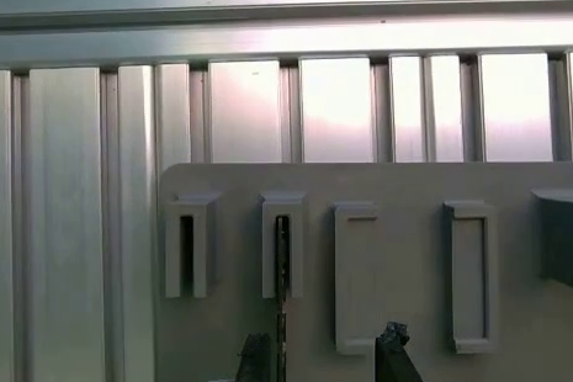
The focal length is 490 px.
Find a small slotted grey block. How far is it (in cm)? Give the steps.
Position in the image: (472, 244)
Edges: (470, 202), (476, 353)
Size in the image = √((476 - 470)² + (353 - 202)²) = 151 px
Real size ≈ 6.0 cm
Distance = focal length · real size / size in the image = 490 · 6.0 / 151 = 19.5 cm
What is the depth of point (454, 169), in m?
0.207
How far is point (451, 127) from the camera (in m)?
0.213
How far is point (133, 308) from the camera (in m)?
0.209
